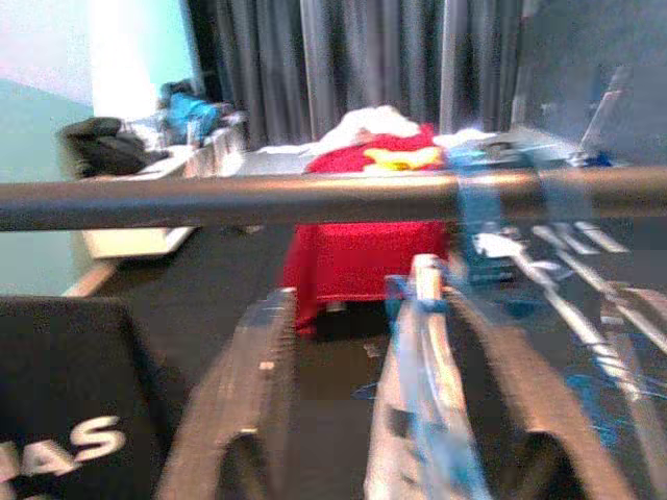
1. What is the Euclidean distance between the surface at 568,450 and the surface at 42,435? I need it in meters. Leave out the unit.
0.344
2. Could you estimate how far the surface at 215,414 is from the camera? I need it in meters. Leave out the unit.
0.071
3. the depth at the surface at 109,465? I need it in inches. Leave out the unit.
12.6
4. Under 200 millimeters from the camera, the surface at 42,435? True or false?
False
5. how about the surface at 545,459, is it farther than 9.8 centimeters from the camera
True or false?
False
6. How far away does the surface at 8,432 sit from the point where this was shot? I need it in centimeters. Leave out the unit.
27.7
